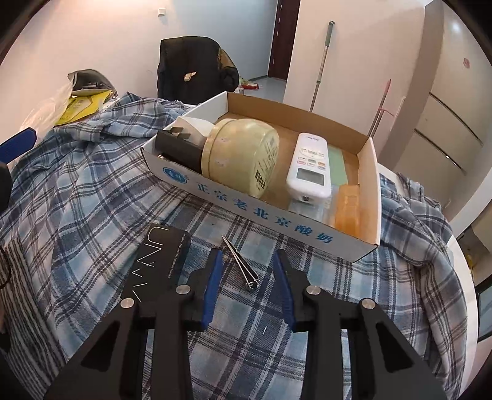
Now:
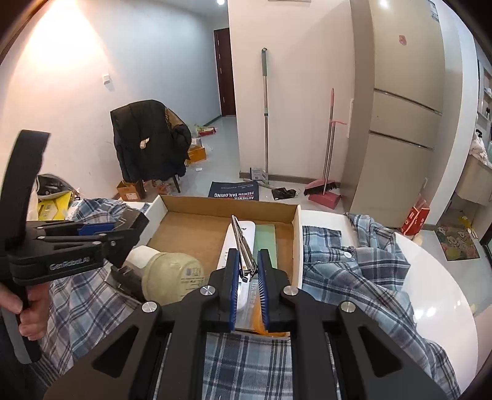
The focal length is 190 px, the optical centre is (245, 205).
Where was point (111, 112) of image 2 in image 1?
[162, 41]
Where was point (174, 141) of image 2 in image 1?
[221, 81]
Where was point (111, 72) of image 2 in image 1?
[168, 7]
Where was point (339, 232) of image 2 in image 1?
[393, 183]
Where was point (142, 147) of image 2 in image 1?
[186, 79]
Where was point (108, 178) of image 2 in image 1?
hidden
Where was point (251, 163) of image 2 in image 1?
hidden
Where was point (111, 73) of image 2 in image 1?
[167, 7]
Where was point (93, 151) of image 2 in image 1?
[132, 77]
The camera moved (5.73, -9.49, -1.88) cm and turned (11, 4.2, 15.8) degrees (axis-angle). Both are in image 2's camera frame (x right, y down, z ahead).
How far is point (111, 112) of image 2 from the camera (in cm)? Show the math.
In image 1: (162, 41)
Lens distortion: too large to triangulate
Depth by eye ≈ 103.8 cm
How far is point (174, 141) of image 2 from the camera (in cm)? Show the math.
In image 1: (221, 81)
Lens distortion: too large to triangulate
Depth by eye ≈ 125.5 cm
